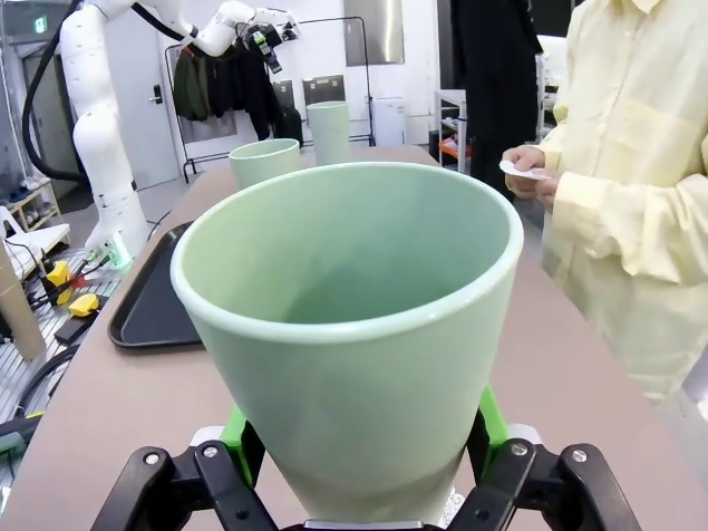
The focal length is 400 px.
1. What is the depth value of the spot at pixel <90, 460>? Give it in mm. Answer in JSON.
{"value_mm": 274}
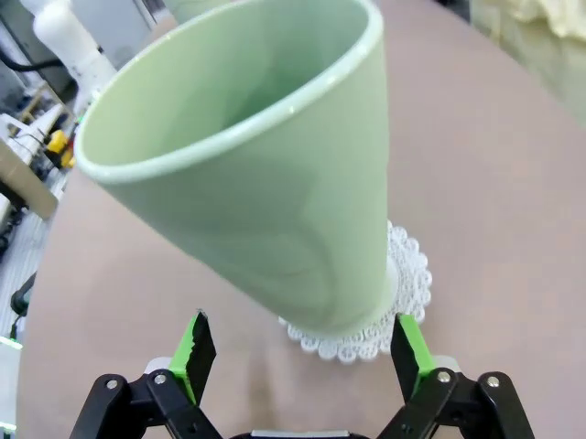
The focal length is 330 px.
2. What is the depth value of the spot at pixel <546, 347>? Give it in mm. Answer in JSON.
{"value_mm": 140}
